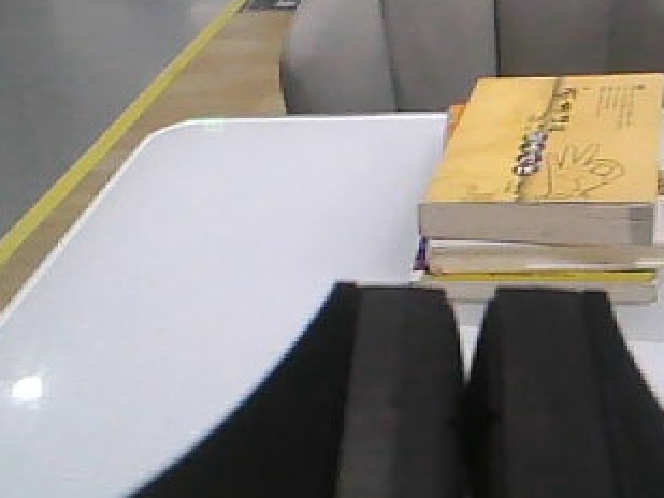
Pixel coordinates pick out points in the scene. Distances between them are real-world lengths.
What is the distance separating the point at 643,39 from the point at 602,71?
0.225 ft

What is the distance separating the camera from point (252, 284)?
713mm

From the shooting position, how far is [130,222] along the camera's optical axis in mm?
806

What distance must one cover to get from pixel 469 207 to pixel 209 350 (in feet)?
0.580

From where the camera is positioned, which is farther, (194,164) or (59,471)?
(194,164)

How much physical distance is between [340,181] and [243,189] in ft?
0.244

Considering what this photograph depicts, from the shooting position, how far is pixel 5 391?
64.2 cm

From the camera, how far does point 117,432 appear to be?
1.967ft

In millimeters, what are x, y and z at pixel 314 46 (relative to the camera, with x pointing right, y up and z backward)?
(-19, 209, -1082)

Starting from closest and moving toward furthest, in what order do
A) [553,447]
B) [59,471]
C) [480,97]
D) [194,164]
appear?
[553,447] < [59,471] < [480,97] < [194,164]

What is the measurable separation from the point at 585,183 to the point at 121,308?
30.5 cm

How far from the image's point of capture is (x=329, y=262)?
0.723 meters

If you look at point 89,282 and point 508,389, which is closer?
point 508,389

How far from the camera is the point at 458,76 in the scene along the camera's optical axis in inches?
46.08

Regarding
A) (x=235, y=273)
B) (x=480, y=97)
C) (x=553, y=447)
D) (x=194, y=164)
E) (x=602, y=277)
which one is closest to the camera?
(x=553, y=447)

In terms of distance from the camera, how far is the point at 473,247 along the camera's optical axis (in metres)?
0.651

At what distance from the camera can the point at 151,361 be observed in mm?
650

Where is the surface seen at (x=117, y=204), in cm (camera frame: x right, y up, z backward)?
(-16.2, 3.5, -83.3)

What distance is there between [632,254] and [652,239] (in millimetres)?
17

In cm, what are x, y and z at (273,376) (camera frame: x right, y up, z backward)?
(-0.5, -1.2, -10.1)

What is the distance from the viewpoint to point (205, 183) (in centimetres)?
85.1

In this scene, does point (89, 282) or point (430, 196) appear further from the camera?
point (89, 282)

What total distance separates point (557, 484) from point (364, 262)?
25.04 inches
